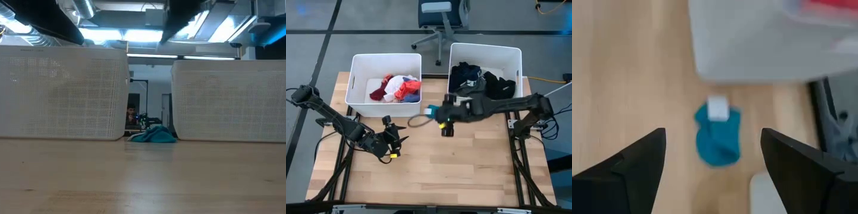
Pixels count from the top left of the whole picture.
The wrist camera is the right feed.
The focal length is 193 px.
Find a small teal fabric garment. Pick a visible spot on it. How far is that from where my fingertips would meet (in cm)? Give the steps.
Where the fingertips would meet: pixel (715, 139), depth: about 10.9 cm
Small teal fabric garment: pixel (718, 135), depth: about 31.3 cm
Ahead = object depth - fingertip depth = 31.3 - 10.9 = 20.4 cm
Right of the fingertips: about 2.5 cm
Down from the fingertips: about 2.7 cm
Distance = sqrt(ahead^2 + right^2 + down^2) = sqrt(20.4^2 + 2.5^2 + 2.7^2) = 20.7 cm
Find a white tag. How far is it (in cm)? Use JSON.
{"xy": [718, 109], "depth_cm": 34.4}
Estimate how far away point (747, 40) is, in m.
0.184
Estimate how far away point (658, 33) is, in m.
0.352
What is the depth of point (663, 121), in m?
0.321
